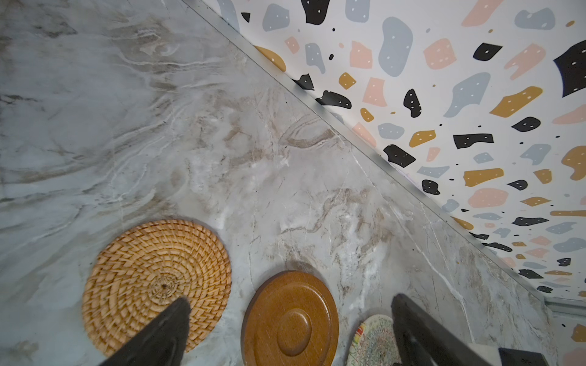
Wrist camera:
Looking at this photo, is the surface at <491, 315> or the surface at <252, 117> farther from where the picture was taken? surface at <491, 315>
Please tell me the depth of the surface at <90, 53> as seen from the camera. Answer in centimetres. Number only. 18.7
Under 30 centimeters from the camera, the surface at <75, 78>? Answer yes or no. Yes.
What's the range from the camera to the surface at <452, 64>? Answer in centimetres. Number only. 22.9
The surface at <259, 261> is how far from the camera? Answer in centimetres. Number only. 21.8
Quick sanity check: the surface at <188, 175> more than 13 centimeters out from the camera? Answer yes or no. Yes.
